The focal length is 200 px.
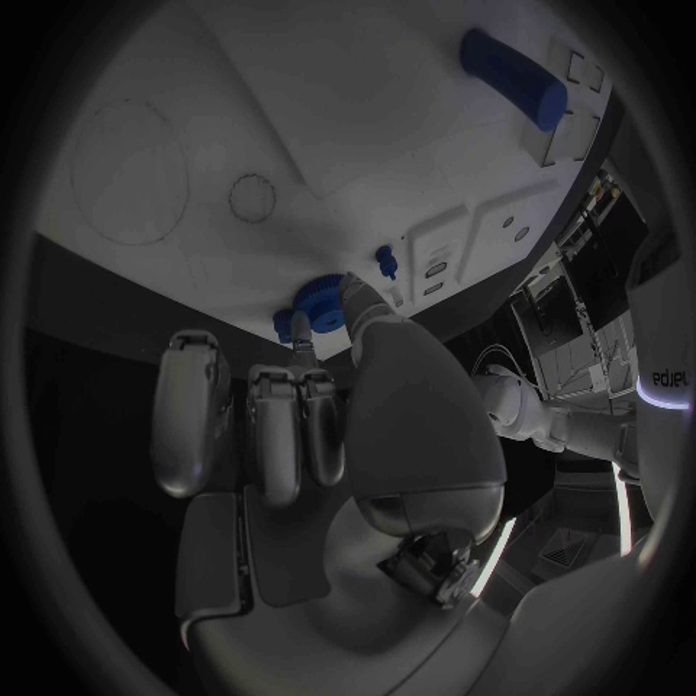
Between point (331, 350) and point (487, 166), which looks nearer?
point (487, 166)

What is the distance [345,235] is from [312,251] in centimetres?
2.4

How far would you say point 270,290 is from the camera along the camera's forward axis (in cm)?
14.0

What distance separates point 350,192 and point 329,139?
0.104 feet

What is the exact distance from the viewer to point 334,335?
0.25m

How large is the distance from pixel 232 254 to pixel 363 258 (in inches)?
3.73

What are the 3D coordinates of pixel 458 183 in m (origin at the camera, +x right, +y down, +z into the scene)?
(0.079, -0.091, 0.101)

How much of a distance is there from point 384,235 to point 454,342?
4.229 feet

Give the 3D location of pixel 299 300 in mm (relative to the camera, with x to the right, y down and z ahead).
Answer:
(-36, -31, 152)

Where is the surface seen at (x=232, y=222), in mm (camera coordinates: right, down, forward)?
(-58, -53, 84)

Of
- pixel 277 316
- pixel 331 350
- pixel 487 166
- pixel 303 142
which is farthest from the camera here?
pixel 331 350

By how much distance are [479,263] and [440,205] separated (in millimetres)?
122

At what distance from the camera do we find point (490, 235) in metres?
0.15

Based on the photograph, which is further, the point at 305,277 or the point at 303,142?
the point at 305,277

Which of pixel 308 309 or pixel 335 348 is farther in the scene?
pixel 335 348

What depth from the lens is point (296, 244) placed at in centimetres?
11.3

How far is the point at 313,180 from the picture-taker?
0.07 meters

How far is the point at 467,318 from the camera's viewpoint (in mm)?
431

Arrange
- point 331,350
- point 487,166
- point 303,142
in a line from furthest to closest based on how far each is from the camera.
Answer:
point 331,350
point 487,166
point 303,142

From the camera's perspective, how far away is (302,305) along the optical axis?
5.95 inches

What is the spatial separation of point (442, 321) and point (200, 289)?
406mm

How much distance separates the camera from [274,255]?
115 millimetres

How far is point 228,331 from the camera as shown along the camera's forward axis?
164 mm
